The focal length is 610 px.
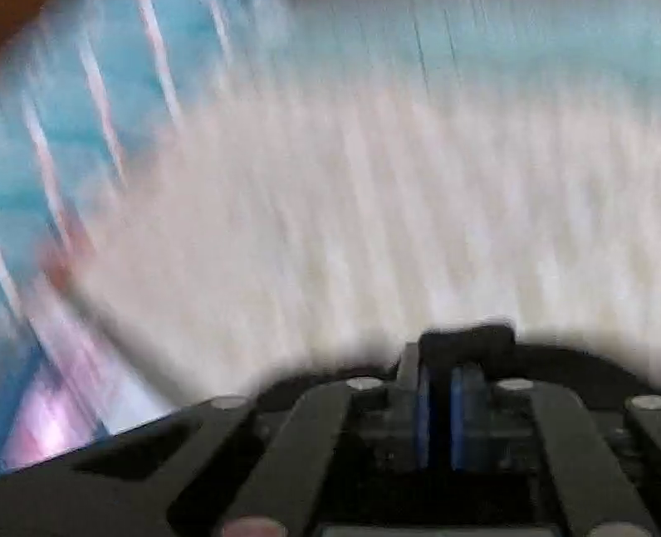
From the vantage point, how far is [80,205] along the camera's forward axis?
24.27 inches

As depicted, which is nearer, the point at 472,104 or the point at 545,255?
the point at 545,255

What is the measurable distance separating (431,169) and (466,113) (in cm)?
5.1

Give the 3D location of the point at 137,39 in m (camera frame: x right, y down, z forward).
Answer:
(-0.229, -0.253, 0.651)

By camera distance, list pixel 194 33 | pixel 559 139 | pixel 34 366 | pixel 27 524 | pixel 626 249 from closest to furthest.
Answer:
pixel 27 524, pixel 626 249, pixel 559 139, pixel 34 366, pixel 194 33

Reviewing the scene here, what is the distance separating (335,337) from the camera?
325 millimetres

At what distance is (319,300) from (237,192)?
16.5cm

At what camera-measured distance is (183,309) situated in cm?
42.3

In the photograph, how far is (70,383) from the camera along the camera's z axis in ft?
1.443

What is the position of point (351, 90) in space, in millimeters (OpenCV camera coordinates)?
(15, -145, 489)

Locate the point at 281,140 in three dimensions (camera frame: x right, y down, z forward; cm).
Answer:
(-4.0, -10.2, 49.0)

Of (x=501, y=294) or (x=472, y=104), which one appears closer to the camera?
(x=501, y=294)

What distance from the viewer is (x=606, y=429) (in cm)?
8.1

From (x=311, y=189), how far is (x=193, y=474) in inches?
14.05

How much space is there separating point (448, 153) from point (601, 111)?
96mm

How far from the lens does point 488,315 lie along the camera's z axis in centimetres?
27.8

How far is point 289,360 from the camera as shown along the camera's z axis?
1.095 ft

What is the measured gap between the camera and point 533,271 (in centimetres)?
28.1

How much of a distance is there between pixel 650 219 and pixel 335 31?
1.317ft

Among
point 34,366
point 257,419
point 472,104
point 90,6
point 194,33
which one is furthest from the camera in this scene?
point 90,6

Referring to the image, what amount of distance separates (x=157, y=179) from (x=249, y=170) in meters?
0.141

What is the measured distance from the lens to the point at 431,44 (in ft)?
1.512
